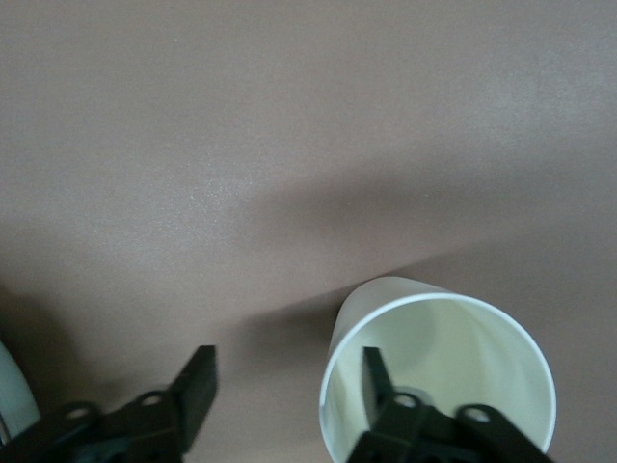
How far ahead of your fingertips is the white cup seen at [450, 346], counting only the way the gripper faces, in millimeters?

35 mm

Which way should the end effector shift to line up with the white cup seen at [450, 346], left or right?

Right

